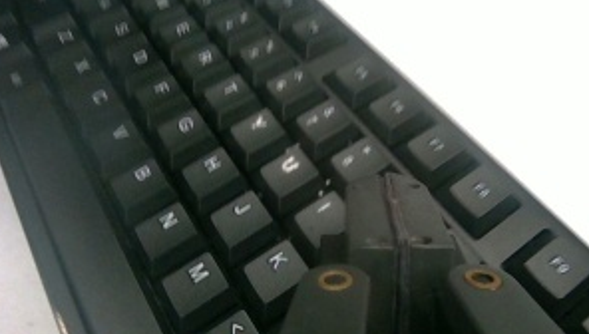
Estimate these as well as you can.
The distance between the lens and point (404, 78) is 146 mm.
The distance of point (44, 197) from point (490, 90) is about 160 mm.
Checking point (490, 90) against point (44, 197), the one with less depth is point (44, 197).
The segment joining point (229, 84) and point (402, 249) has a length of 97 mm.
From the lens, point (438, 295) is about 70 mm away.
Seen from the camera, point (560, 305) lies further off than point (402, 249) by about 26 mm.
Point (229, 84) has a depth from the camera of 151 mm.
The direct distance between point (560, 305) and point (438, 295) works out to 52 mm.
